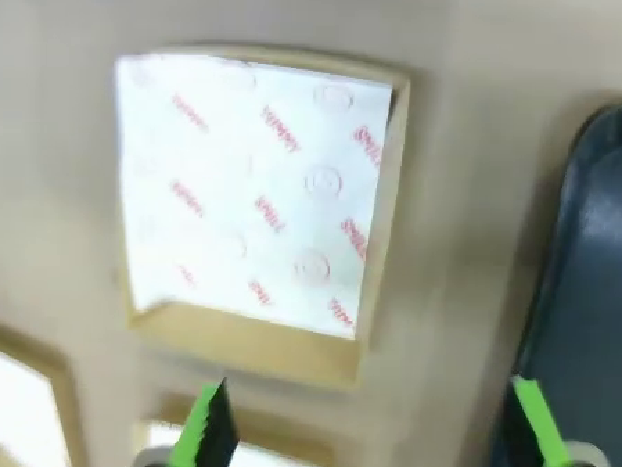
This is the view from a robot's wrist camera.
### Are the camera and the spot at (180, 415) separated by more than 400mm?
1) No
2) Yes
1)

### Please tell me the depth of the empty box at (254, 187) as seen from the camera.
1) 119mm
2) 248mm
2)

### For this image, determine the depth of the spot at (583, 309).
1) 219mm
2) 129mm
1)

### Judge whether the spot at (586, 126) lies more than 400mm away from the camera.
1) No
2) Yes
1)

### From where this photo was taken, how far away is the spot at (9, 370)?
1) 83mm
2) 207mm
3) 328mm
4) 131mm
3)

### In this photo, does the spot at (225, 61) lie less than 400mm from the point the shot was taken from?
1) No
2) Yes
2)

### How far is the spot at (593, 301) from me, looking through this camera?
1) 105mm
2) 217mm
2)

